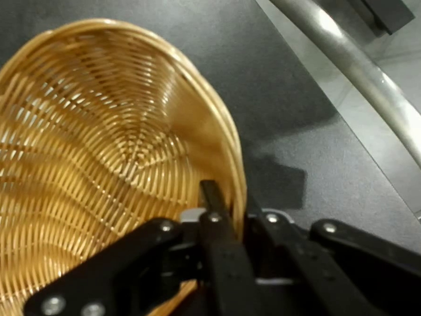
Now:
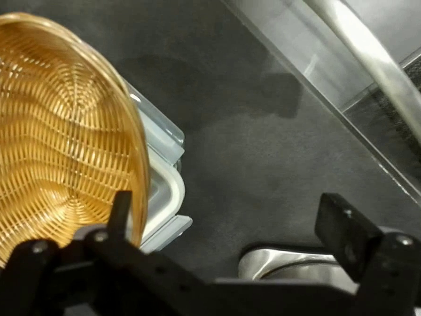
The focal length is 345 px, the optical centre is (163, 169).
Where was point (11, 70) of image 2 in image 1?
[70, 99]
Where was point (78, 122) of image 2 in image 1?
[129, 181]
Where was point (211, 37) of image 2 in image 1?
[300, 124]
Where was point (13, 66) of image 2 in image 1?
[74, 95]
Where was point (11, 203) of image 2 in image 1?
[2, 267]
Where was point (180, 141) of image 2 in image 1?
hidden
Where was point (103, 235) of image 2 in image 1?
on the gripper
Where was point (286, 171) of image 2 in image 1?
hidden
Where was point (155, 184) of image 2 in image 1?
hidden
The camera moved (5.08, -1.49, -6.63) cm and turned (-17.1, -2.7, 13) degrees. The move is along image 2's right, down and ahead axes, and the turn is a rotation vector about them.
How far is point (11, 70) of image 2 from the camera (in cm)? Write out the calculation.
Match in image 1: (70, 99)
Lens distortion: small
With the camera's turn undone = (70, 99) rotated by (17.1, 2.7, -13) degrees = (52, 8)
Parallax in y = 8 − 70 = -62 px
Pixels from centre = 8 − 169 = -161 px
Depth = (focal length × move down − pixels from centre × move ahead) / parallax = (345 × (-1.49) − (-161) × (-6.63)) / (-62) = (-514.05 − 1067.43) / (-62) = -1581.48 / (-62) = 25.5 cm
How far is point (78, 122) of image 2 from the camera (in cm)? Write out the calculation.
Match in image 1: (129, 181)
Lens distortion: small
With the camera's turn undone = (129, 181) rotated by (17.1, 2.7, -13) degrees = (136, 83)
Parallax in x = 136 − 78 = 58 px
Pixels from centre = 136 − 163 = -27 px
Depth = (focal length × move right − pixels from centre × move ahead) / parallax = (345 × 5.08 − (-27) × (-6.63)) / 58 = (1752.6 − 179.01) / 58 = 1573.59 / 58 = 27.1 cm
